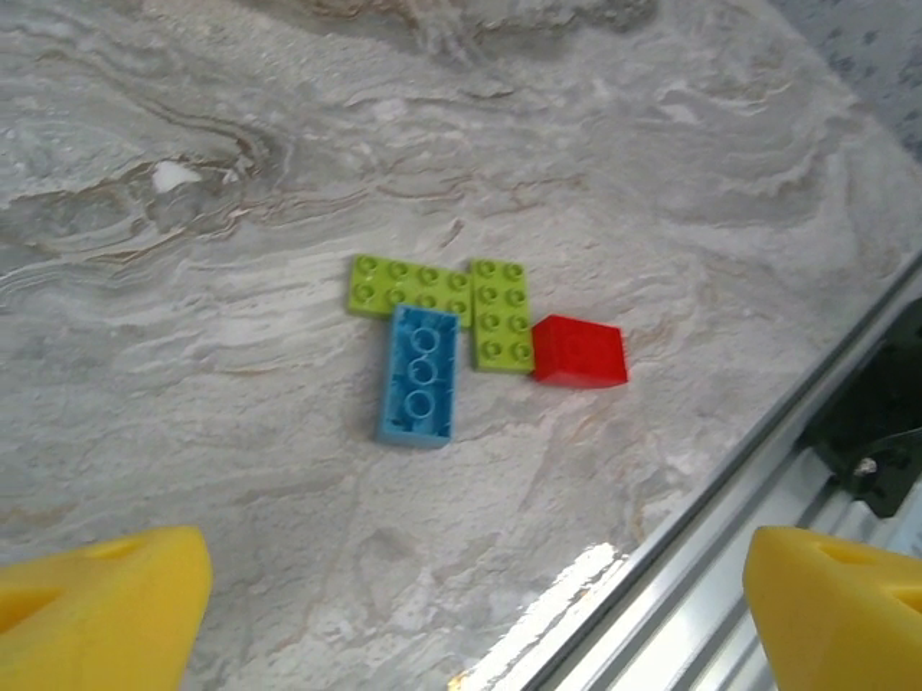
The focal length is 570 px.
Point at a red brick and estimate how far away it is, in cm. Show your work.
Pixel: (579, 353)
Endpoints: (533, 348), (625, 356)
Apparent span = √((625 - 533)² + (356 - 348)²) = 92 px
True span ≈ 5.1 cm
Depth = focal length × true span / apparent span = 570 × 5.1 / 92 = 31.6 cm
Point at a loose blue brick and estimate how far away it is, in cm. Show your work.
Pixel: (419, 375)
Endpoints: (413, 444), (429, 310)
Apparent span = √((429 - 413)² + (444 - 310)²) = 135 px
True span ≈ 6.6 cm
Depth = focal length × true span / apparent span = 570 × 6.6 / 135 = 27.9 cm
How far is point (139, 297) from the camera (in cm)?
25.7
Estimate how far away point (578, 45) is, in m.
0.430
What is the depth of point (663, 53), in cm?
46.1
